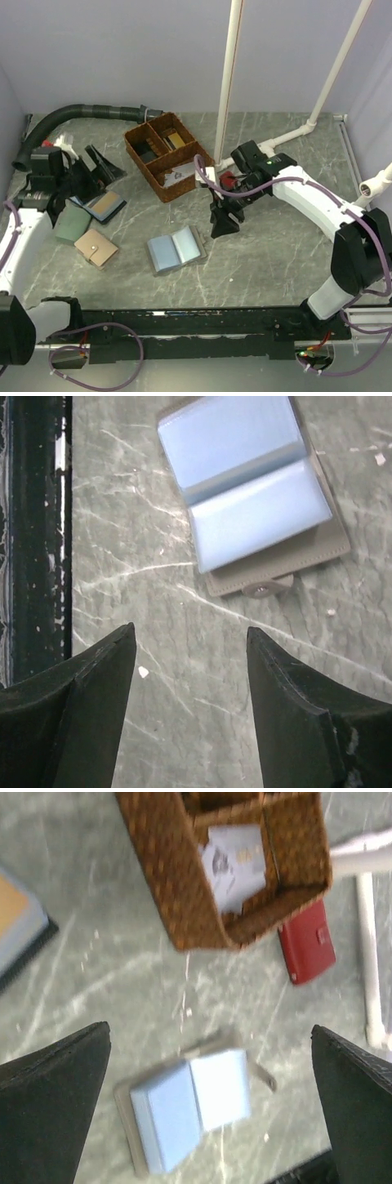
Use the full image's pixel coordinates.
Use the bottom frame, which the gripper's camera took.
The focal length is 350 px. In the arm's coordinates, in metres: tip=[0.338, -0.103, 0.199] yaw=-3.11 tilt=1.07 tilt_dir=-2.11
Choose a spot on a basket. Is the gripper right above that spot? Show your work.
Basket: at (174, 890)
Where the gripper would land: (55, 1001)
Gap right in the image: about 0.085 m
Gap up in the image: about 0.094 m
Image right, in the arm's axes = (cos(yaw), sin(yaw)) = (cos(-3.11), sin(-3.11)) = (-1.000, -0.032)
Image up, in the arm's axes = (-sin(yaw), cos(yaw)) = (0.032, -1.000)
Move = gap right * image right + gap up * image up = 0.085 * (-1.000, -0.032) + 0.094 * (0.032, -1.000) = (-0.082, -0.097) m
Target = tip + move = (0.338, -0.103) + (-0.082, -0.097) = (0.256, -0.200) m
Length of the move = sqrt((-0.082)^2 + (-0.097)^2) = 0.127 m
Lined up (within 0.02 m)? 0.127 >= 0.02, so no
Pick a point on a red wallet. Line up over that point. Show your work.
Red wallet: at (307, 942)
Where the gripper would land: (55, 1001)
Gap right in the image: about 0.310 m
Gap up in the image: about 0.063 m
Image right, in the arm's axes = (cos(yaw), sin(yaw)) = (cos(-3.11), sin(-3.11)) = (-1.000, -0.032)
Image up, in the arm's axes = (-sin(yaw), cos(yaw)) = (0.032, -1.000)
Move = gap right * image right + gap up * image up = 0.310 * (-1.000, -0.032) + 0.063 * (0.032, -1.000) = (-0.308, -0.073) m
Target = tip + move = (0.338, -0.103) + (-0.308, -0.073) = (0.030, -0.176) m
Length of the move = sqrt((-0.308)^2 + (-0.073)^2) = 0.317 m
Lined up already (within 0.02 m)? 0.317 >= 0.02, so no
